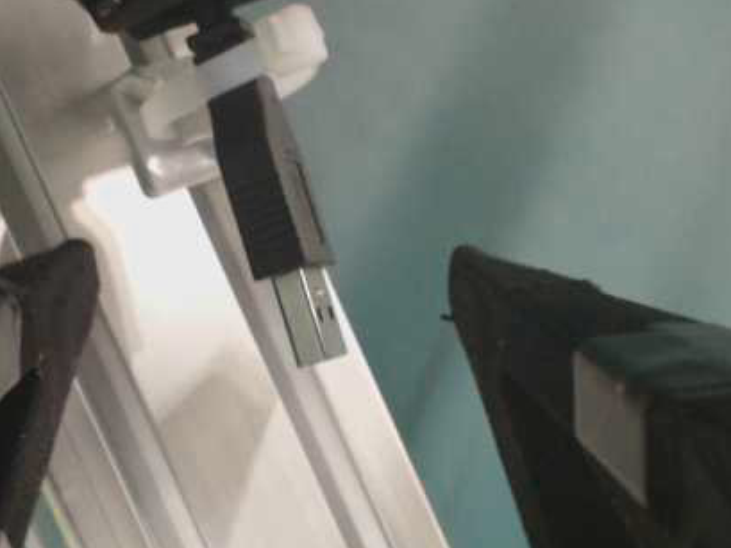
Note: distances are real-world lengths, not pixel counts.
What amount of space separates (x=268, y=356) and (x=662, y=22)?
0.522 ft

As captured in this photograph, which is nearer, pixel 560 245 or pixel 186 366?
pixel 186 366

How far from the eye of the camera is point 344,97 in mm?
223

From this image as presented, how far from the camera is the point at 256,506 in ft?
0.56

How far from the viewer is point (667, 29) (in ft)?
0.94

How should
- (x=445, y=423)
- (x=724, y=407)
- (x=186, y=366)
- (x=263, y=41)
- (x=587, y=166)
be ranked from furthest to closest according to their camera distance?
(x=587, y=166) → (x=445, y=423) → (x=186, y=366) → (x=263, y=41) → (x=724, y=407)

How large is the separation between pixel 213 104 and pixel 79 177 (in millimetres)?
27

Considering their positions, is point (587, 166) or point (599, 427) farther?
point (587, 166)

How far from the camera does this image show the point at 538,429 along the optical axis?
141 millimetres

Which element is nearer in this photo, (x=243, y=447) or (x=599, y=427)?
(x=599, y=427)

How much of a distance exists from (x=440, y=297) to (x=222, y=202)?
7.0 cm

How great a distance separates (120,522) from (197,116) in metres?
0.06

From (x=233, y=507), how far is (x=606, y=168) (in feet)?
0.45

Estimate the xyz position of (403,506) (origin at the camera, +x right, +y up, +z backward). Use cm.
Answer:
(0.6, -3.6, -18.0)

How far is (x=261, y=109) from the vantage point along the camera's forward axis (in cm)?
14.1

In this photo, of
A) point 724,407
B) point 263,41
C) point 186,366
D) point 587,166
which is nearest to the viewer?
point 724,407

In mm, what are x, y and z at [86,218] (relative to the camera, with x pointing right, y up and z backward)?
(-39, 8, -159)

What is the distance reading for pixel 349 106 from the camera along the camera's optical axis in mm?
223

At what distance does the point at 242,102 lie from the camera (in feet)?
0.47

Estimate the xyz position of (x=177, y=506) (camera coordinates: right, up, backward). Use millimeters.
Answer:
(-26, -33, -163)

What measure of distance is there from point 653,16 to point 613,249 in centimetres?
6.1

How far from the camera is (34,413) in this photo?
0.14m

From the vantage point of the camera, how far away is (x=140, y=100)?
155 mm
